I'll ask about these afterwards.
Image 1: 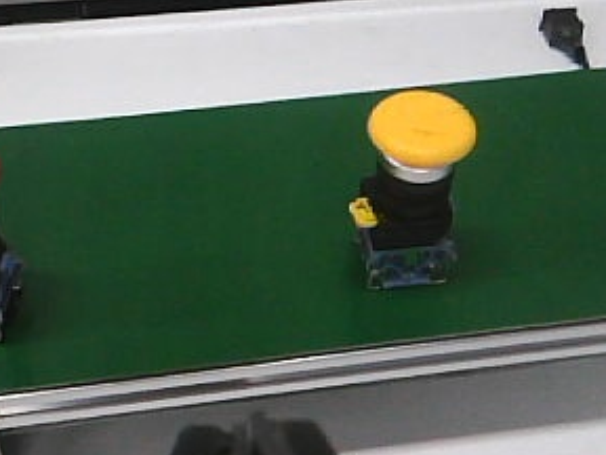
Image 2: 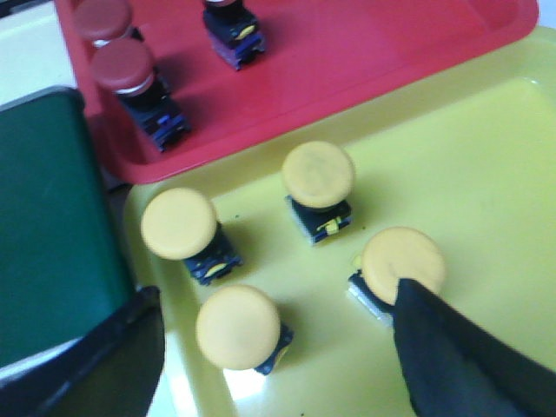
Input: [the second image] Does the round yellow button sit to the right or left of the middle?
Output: left
